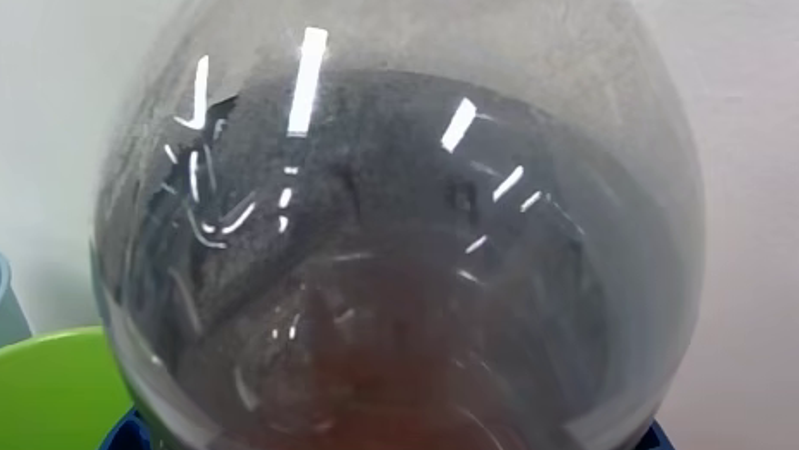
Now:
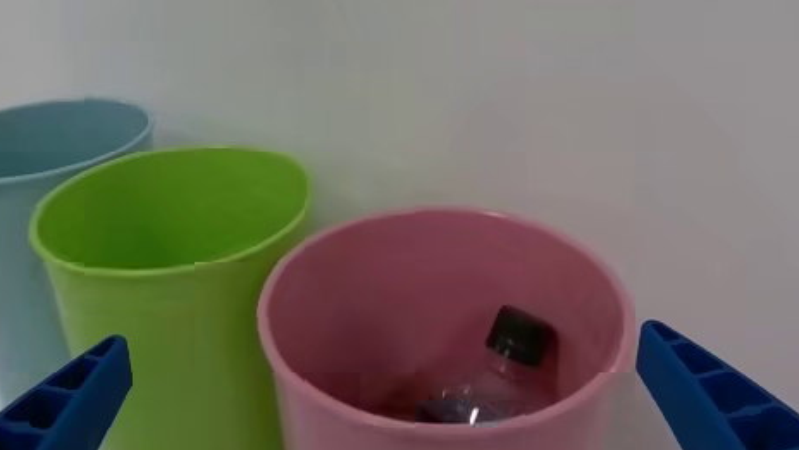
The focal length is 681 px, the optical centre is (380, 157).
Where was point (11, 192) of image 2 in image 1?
out of view
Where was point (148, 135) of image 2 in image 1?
out of view
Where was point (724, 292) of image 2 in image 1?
out of view
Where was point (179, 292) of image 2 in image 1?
out of view
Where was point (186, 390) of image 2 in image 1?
out of view
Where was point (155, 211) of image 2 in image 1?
out of view
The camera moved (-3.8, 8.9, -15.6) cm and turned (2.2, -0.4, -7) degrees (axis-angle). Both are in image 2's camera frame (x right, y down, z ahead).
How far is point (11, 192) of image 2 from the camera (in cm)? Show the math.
Match in image 1: out of view, so can't triangulate
Depth by eye ≈ 42.8 cm
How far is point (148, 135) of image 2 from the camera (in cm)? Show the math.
Match in image 1: out of view, so can't triangulate
Depth by eye ≈ 50.3 cm
